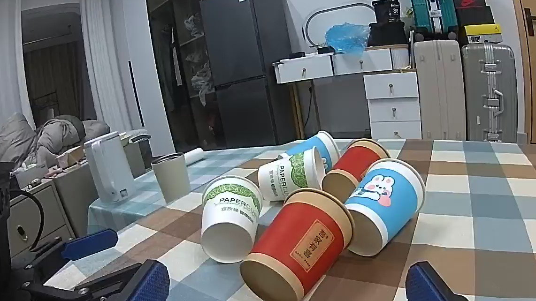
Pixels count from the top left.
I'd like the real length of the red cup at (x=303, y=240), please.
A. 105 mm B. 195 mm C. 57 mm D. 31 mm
A
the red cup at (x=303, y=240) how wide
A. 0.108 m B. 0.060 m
B
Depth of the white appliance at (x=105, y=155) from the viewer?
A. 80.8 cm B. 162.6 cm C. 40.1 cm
A
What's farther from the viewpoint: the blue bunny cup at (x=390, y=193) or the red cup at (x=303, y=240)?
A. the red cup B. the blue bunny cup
B
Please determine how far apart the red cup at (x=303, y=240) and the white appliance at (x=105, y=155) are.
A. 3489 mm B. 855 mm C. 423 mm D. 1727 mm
B
